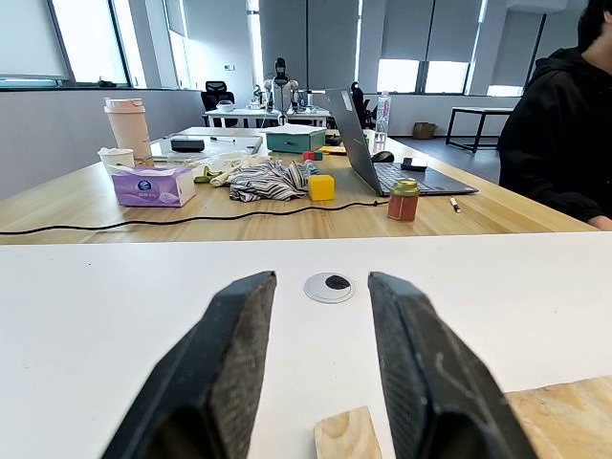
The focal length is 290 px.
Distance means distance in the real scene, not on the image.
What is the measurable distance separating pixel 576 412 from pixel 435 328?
0.19 metres

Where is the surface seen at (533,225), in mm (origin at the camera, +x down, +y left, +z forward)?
(-48, -396, 527)

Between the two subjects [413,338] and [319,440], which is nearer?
[413,338]

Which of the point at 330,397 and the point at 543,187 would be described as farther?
the point at 543,187

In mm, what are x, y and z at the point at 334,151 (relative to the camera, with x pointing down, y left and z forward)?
(-370, -72, 1068)

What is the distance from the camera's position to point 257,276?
0.291 feet

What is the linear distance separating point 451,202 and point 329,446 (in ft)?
1.90

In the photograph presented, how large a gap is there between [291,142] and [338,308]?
893 mm

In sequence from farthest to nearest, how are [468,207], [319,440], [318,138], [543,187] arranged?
[318,138]
[543,187]
[468,207]
[319,440]

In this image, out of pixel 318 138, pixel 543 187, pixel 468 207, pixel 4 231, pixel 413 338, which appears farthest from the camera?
pixel 318 138

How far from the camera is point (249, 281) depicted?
84 millimetres

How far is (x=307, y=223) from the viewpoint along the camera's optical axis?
1.701ft

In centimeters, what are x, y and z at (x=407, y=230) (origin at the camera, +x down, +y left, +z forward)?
(-3.5, -16.0, 49.8)

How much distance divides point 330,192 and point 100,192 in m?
0.50

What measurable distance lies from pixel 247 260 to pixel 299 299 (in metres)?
0.10

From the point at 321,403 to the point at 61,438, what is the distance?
16.9 cm

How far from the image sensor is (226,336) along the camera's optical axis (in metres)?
0.06

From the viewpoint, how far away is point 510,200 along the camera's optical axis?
65.8 cm

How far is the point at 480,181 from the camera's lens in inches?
31.40

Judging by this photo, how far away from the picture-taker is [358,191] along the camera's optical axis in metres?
0.68

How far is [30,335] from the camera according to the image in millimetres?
256

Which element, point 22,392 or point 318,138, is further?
point 318,138

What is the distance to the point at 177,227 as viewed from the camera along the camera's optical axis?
48.9cm
